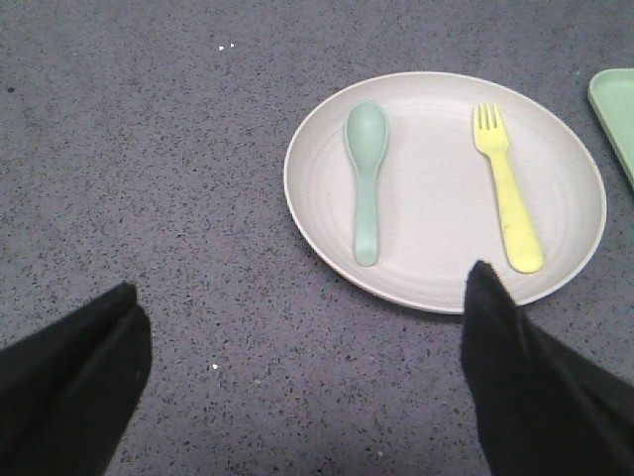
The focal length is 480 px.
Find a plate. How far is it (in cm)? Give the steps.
Position in the image: (439, 227)
Edge pixels: (287, 153), (602, 232)
Size in the image = sqrt((602 - 287)^2 + (232 - 153)^2) = 325 px
True size ≈ 22.2 cm
Depth = focal length * true size / size in the image = 480 * 22.2 / 325 = 32.8 cm
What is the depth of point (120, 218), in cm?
37.5
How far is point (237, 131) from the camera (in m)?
0.43
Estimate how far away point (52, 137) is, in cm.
43.3
